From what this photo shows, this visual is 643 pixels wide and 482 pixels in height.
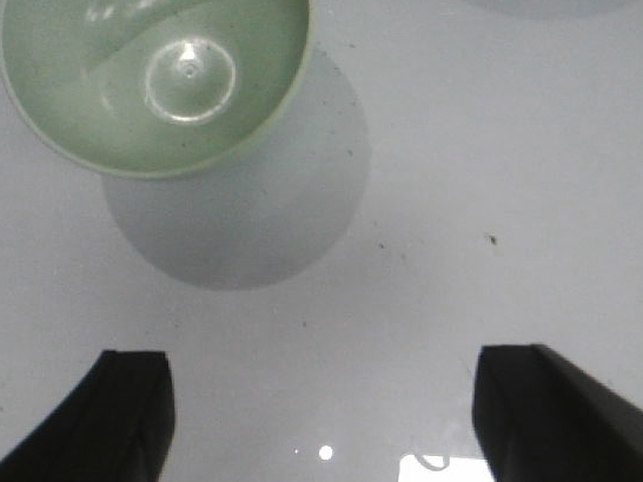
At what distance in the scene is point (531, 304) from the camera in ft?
0.888

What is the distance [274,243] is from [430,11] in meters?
0.143

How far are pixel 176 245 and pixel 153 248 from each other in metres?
0.011

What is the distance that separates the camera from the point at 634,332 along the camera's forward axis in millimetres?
266

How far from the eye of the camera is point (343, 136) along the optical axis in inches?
11.37

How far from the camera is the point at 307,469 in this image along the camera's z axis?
26.5cm

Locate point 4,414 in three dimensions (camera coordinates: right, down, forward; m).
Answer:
(-0.150, 0.082, 0.276)

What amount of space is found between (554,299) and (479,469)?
0.083 m

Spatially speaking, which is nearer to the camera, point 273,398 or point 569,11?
point 273,398

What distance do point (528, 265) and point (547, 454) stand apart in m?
0.198

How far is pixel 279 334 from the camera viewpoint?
0.275 meters

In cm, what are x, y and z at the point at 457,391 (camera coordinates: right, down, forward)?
(6.2, 6.8, 26.7)

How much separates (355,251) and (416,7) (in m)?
0.130

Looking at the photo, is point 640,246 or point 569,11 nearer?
point 640,246

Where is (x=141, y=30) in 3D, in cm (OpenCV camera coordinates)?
(-9.5, -11.1, 30.5)

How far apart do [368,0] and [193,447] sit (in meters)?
0.236

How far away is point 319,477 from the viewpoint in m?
0.264

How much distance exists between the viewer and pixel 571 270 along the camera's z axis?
27.2 cm

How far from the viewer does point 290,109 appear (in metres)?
0.292

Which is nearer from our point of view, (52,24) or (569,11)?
(52,24)

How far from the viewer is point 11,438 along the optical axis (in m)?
0.274
